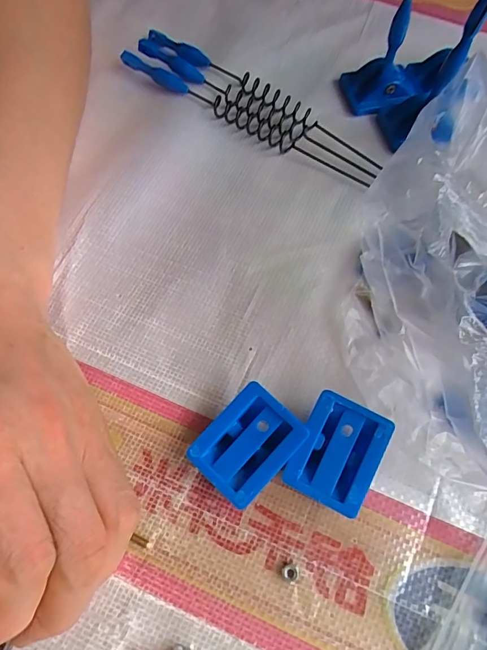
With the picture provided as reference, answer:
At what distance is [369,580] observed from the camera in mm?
183

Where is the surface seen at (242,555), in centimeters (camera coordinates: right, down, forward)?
(0.0, 9.8, 18.7)

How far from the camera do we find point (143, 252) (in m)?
0.246

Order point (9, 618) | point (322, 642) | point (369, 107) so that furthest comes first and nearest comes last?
point (369, 107), point (322, 642), point (9, 618)

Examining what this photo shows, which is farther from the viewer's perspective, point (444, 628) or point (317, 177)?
point (317, 177)

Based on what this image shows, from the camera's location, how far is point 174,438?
0.675ft

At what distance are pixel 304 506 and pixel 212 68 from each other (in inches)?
10.82

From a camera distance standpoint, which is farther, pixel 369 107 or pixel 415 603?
pixel 369 107

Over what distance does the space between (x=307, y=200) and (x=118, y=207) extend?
0.110 m

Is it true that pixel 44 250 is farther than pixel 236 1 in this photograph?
No

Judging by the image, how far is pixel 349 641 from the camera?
6.89 inches

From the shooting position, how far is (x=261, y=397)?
7.72 inches

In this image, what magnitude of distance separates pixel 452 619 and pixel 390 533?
0.038 meters

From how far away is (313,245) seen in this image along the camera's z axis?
24.8 cm

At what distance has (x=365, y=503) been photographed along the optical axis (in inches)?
7.67

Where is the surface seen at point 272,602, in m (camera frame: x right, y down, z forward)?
(0.012, 0.112, 0.178)

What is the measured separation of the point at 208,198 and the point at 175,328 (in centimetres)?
8.4

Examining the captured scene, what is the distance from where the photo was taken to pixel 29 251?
7.82 inches

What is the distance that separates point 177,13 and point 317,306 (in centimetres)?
26.6

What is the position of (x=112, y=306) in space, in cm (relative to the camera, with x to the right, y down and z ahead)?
(-6.9, -1.0, 23.1)

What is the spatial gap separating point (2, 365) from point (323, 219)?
18.0cm

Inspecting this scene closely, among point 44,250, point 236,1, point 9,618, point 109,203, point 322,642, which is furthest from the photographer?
point 236,1

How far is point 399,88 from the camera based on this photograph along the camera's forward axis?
284 mm
